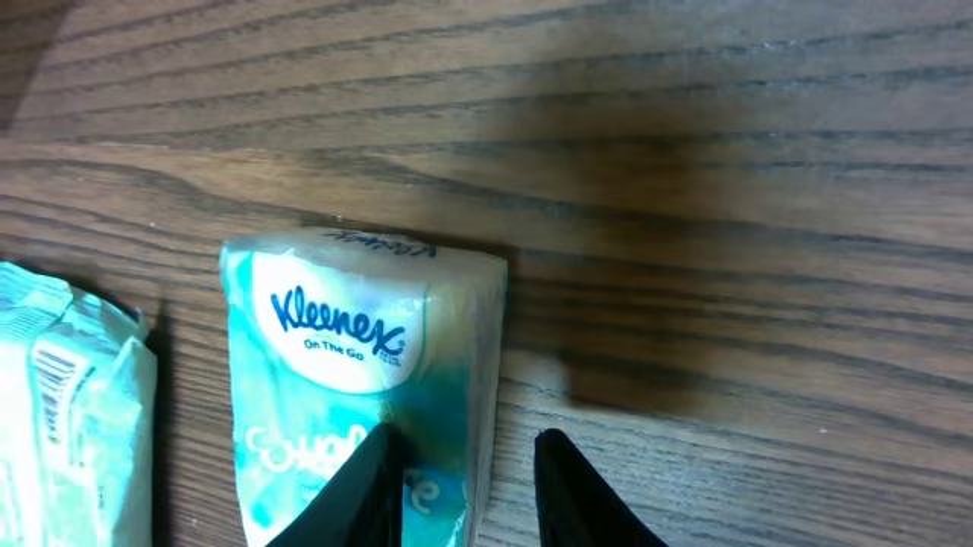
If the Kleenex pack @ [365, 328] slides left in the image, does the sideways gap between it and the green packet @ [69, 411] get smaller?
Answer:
yes
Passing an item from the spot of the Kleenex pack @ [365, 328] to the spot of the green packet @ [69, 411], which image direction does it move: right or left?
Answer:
left
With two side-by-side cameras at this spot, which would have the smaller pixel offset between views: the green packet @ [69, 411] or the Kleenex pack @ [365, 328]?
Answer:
the green packet
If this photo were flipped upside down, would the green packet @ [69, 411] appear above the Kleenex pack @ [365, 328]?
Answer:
yes
